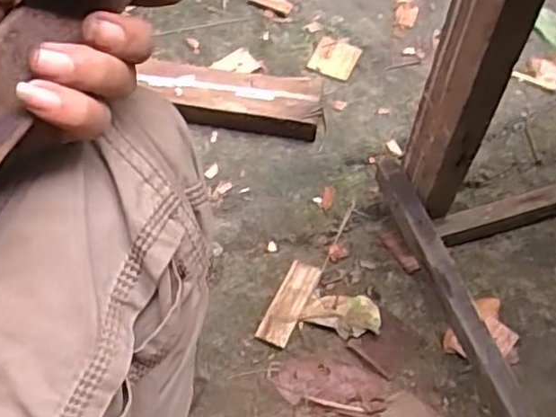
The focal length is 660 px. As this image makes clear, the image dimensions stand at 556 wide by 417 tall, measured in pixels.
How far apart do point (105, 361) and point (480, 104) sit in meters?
0.42

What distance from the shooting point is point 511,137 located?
86.5 centimetres

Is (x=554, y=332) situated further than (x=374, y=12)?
No

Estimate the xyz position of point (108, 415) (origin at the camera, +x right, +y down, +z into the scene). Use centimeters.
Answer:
(-7.1, 8.7, 27.2)

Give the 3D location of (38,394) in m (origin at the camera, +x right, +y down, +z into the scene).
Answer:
(-0.093, 0.072, 0.251)

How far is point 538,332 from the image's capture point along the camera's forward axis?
728mm

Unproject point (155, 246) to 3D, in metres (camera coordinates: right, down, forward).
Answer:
(-0.052, 0.016, 0.275)

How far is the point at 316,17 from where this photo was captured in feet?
3.08

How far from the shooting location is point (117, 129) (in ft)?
0.91

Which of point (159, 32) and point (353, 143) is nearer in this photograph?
point (353, 143)

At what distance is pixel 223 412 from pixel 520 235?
0.40 m

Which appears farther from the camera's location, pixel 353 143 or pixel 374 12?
pixel 374 12

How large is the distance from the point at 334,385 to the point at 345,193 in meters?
0.24

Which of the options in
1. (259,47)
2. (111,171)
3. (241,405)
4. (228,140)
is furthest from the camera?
(259,47)

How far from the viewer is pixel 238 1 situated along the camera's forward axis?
94.8 centimetres

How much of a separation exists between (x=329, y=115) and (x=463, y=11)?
0.34 m

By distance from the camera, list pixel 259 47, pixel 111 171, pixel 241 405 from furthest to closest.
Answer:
pixel 259 47 > pixel 241 405 > pixel 111 171

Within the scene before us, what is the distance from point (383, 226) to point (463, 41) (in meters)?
0.29

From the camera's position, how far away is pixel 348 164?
0.83 meters

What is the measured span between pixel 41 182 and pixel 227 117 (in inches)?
22.22

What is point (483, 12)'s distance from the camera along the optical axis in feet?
1.63

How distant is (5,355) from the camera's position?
0.25 metres

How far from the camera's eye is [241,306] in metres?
0.72
